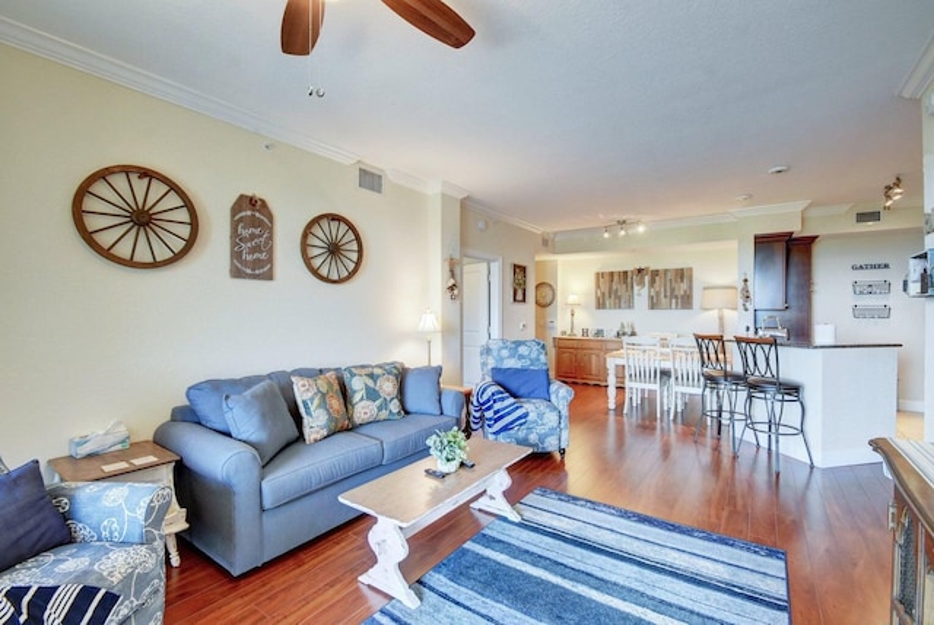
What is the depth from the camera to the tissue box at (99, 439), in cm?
221.1
